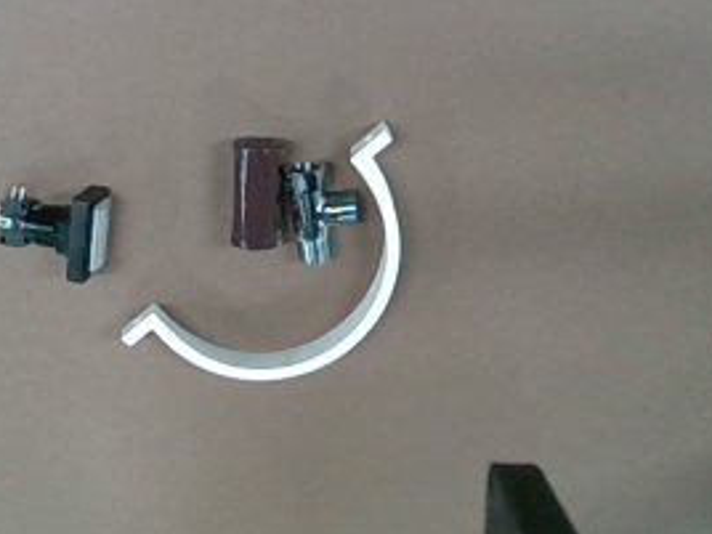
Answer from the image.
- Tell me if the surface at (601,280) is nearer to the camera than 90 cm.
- yes
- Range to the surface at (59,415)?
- approximately 64.1 cm
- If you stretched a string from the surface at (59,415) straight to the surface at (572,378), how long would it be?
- approximately 31.7 cm
